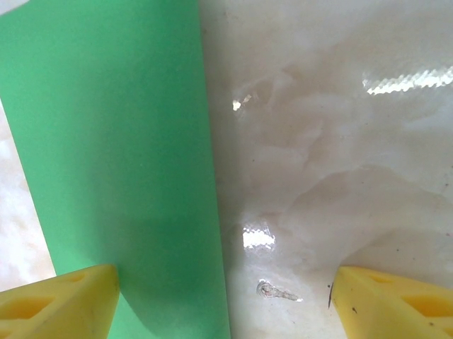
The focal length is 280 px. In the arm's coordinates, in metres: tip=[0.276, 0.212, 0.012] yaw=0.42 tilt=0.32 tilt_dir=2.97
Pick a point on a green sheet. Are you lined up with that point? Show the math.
Green sheet: at (102, 92)
Going straight down, the gripper lands at: (233, 266)
Error right in the image ~ -0.037 m
Error up in the image ~ 0.060 m
Image right, in the arm's axes = (cos(yaw), sin(yaw)) = (cos(0.42), sin(0.42)) = (0.913, 0.408)
Image up, in the arm's axes = (-sin(yaw), cos(yaw)) = (-0.408, 0.913)
Move = error right * image right + error up * image up = -0.037 * (0.913, 0.408) + 0.060 * (-0.408, 0.913) = (-0.058, 0.040) m
Goal = tip + move = (0.276, 0.212) + (-0.058, 0.040) = (0.218, 0.252) m
Distance to move = sqrt((-0.058)**2 + 0.040**2) = 0.070 m
Lined up (within 0.02 m)? 0.070 >= 0.02, so no
